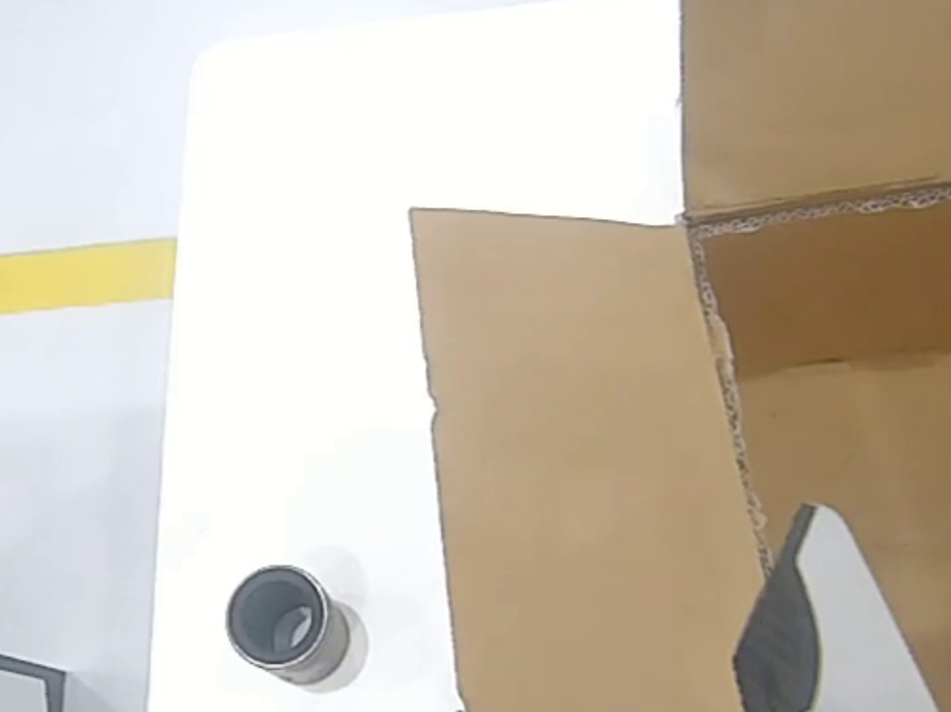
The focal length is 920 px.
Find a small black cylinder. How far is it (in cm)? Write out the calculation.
Location: (289, 627)
Opposite edges: (251, 663), (323, 591)
Apparent size = √((323 − 251)² + (663 − 591)²) = 102 px
True size ≈ 4.8 cm
Distance from the camera = focal length × true size / apparent size = 920 × 4.8 / 102 = 43.3 cm
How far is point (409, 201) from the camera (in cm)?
59.5
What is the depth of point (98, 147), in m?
1.41
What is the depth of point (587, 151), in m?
0.59
